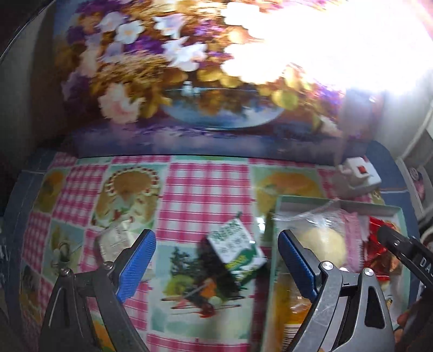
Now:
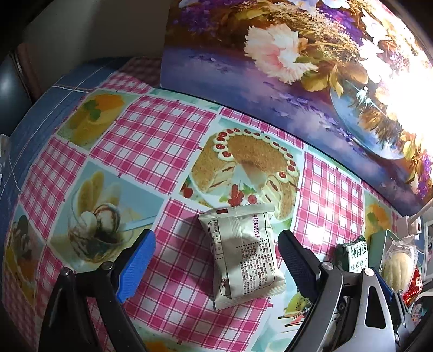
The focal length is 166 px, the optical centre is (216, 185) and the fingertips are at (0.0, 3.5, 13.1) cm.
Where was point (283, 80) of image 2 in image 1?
[131, 121]
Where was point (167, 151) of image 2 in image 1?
[84, 201]
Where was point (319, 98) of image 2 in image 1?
[159, 117]
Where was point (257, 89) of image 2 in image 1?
[122, 136]
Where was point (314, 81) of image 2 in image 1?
[149, 108]
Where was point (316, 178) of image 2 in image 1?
[180, 180]
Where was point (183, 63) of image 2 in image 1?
[83, 138]
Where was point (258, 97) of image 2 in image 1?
[126, 141]
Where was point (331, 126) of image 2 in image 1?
[181, 132]
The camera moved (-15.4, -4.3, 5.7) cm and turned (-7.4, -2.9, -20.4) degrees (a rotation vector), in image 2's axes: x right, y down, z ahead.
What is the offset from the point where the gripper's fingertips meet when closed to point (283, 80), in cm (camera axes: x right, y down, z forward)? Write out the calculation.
Same point in image 1: (131, 121)
Lens distortion: too large to triangulate
Estimated depth ≈ 15.5 cm
Right of the camera ≈ 7.9 cm
Down from the camera ≈ -12.5 cm
From the fingertips = (right, down, depth) - fingertips = (7.9, -12.5, 15.5) - (0.0, 3.5, 13.1) = (7.9, -16.0, 2.4) cm
Would the fingertips close on that exact spot? no
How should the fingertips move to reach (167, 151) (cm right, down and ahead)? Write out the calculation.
Same point in image 1: (84, 201)
Lens distortion: too large to triangulate
Estimated depth ≈ 17.2 cm
Right of the camera ≈ -5.3 cm
Down from the camera ≈ -3.8 cm
From the fingertips = (right, down, depth) - fingertips = (-5.3, -3.8, 17.2) - (0.0, 3.5, 13.1) = (-5.3, -7.3, 4.1) cm
Would the fingertips close on that exact spot? no
